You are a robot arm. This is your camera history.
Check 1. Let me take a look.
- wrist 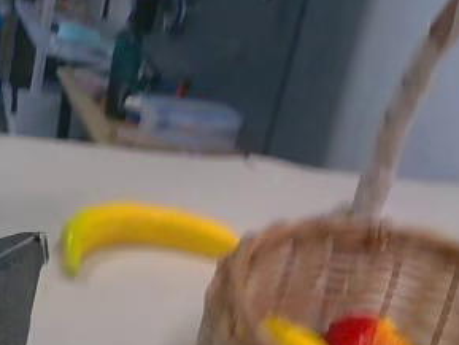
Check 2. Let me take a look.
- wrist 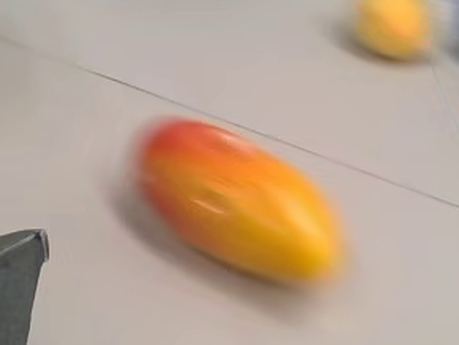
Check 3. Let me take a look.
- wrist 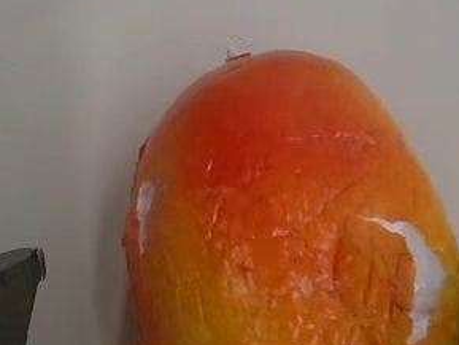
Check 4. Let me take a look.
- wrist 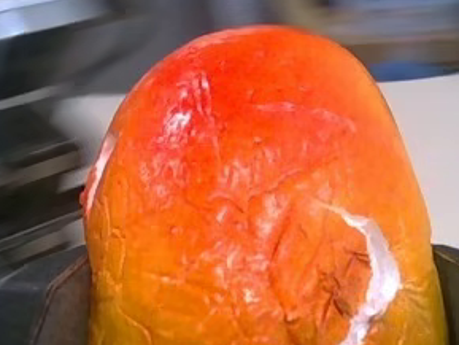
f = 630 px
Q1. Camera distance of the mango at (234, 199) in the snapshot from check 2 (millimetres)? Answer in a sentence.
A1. Its depth is about 252 mm.

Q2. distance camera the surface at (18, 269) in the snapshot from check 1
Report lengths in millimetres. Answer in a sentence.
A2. The depth is 89 mm.

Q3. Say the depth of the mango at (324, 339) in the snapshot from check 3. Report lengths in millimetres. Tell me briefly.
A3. Around 75 mm.

